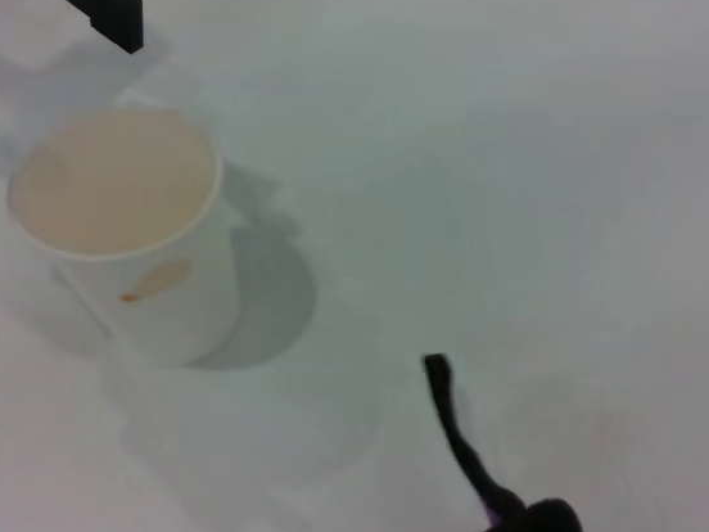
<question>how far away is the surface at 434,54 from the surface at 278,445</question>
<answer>24.3 cm.</answer>
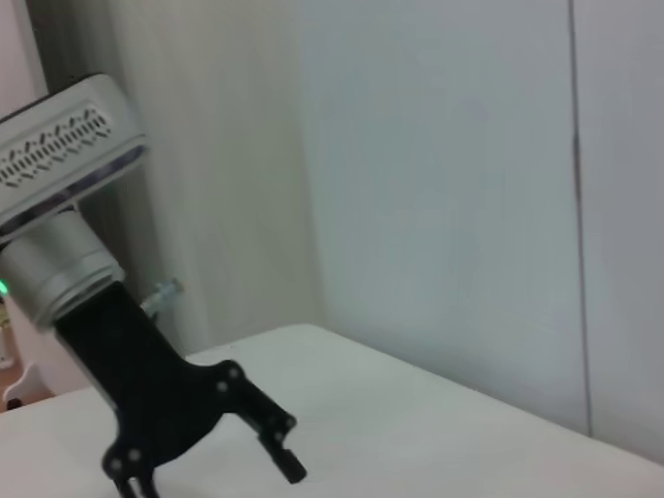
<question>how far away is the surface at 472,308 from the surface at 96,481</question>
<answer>35.0 cm.</answer>
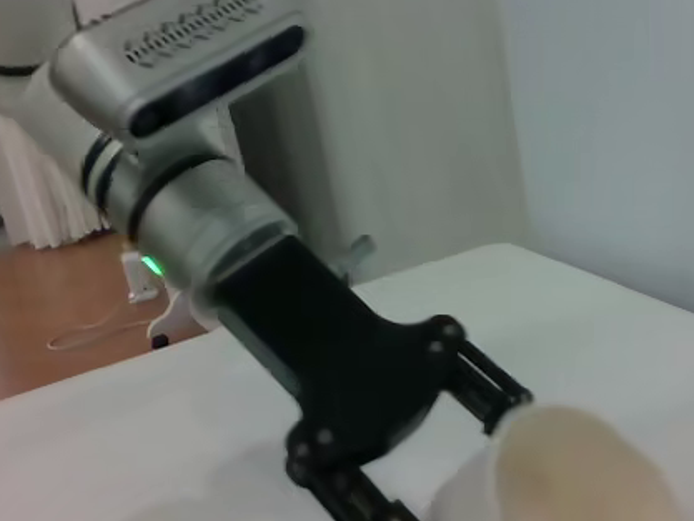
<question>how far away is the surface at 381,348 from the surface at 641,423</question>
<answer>27.6 cm.</answer>
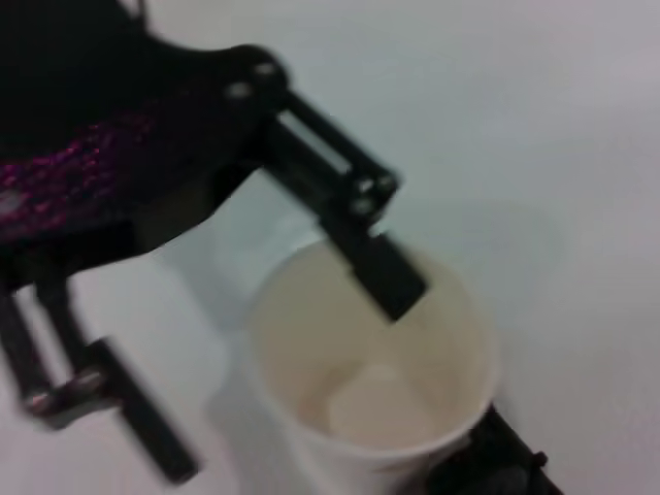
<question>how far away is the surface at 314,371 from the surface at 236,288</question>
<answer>7.0 cm.</answer>
